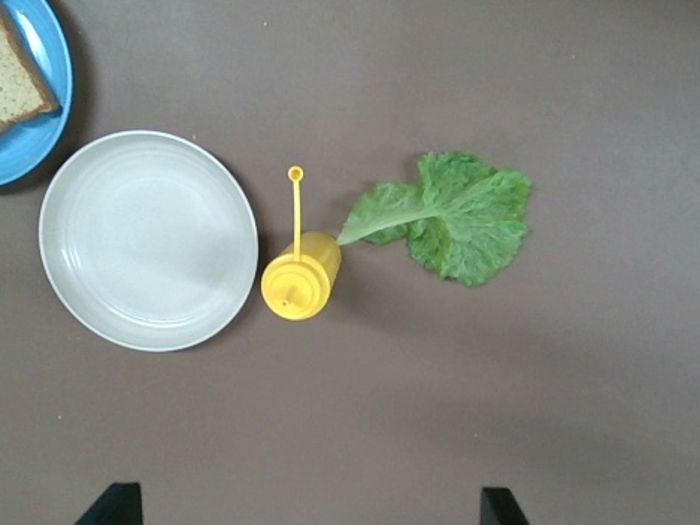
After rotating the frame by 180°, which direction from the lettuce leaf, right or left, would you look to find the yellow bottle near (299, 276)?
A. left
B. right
B
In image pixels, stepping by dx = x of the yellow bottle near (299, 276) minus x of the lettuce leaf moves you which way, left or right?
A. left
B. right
A
